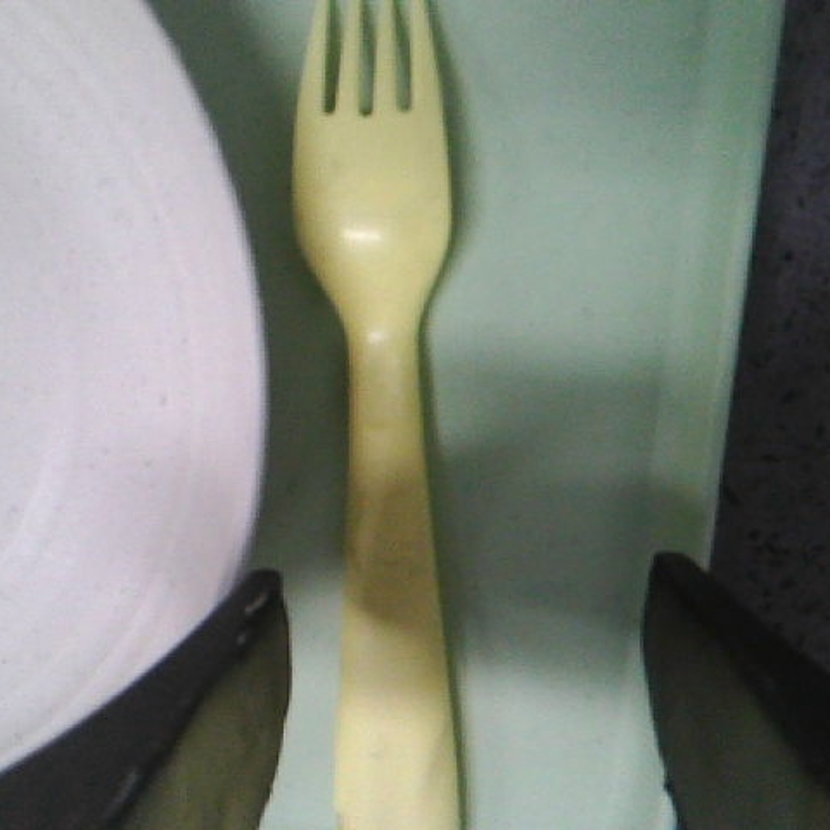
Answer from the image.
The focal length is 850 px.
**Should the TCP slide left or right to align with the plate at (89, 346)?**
Left

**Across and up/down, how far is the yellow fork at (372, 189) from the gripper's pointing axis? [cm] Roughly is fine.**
2 centimetres to the left and 5 centimetres up

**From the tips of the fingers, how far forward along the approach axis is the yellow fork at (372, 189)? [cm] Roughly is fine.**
Approx. 4 centimetres

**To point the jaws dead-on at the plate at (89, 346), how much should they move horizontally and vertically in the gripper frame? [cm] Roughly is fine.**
7 centimetres to the left and 3 centimetres up

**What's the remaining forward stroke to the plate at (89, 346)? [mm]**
Approx. 43 millimetres

